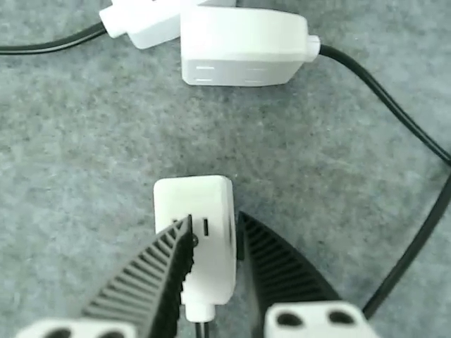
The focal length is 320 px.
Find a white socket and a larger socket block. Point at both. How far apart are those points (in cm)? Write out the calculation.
White socket: at (194, 201), depth ≈ 12.2 cm
Larger socket block: at (243, 46), depth ≈ 11.9 cm
Difference across the image ≈ 6.1 cm
Depth difference = 12.2 - 11.9 = 0.3 cm
Total distance = √(difference across the image² + depth difference²) = √(6.1² + 0.3²) = 6.1 cm
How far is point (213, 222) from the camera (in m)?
0.122
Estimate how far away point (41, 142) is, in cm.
14.0
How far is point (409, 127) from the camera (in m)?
0.152
